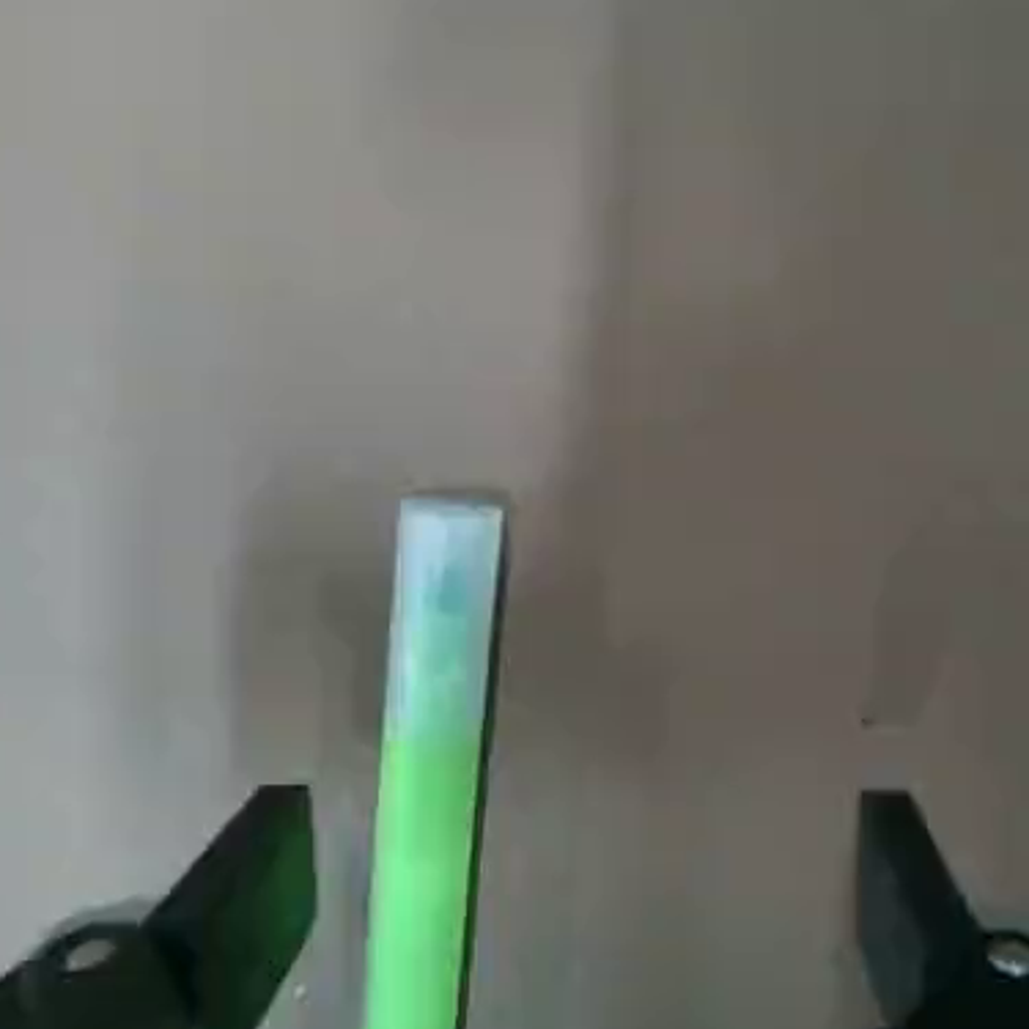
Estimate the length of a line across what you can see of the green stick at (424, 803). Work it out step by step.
Physical span ≈ 1.6 cm
Endpoints: (378, 800), (485, 808)
Apparent span = √((485 - 378)² + (808 - 800)²) = 107 px
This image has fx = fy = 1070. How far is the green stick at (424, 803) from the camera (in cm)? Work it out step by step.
Distance from the camera = focal length × physical span / apparent span = 1070 × 1.6 / 107 = 16.0 cm
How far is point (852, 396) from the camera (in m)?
0.16
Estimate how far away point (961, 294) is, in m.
0.16
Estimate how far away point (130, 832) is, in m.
0.17
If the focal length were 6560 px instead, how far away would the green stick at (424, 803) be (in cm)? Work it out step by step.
Distance from the camera = focal length × physical span / apparent span = 6560 × 1.6 / 107 = 98.1 cm
